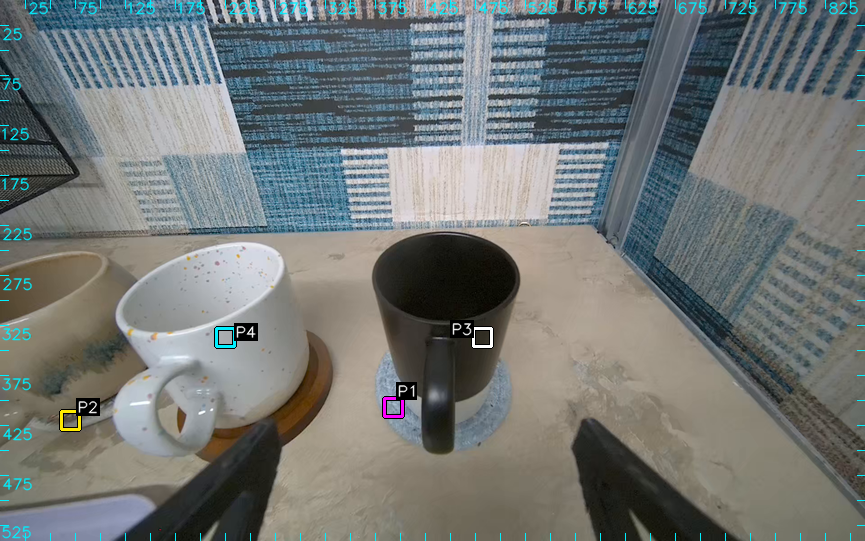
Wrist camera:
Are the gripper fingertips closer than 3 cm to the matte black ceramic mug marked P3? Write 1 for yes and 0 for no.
0

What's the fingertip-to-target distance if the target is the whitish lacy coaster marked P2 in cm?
Distance from the claw tips to the whitish lacy coaster marked P2 is estimated at 29.7 cm.

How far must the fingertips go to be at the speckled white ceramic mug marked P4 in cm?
From the fingertips, the distance to the speckled white ceramic mug marked P4 comes to 13.0 cm.

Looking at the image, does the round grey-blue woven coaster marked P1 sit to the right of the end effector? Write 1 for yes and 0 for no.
0

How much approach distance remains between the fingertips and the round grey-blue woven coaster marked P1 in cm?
Looking down the gripper's axis, the fingertips are behind the round grey-blue woven coaster marked P1 by 9.7 cm.

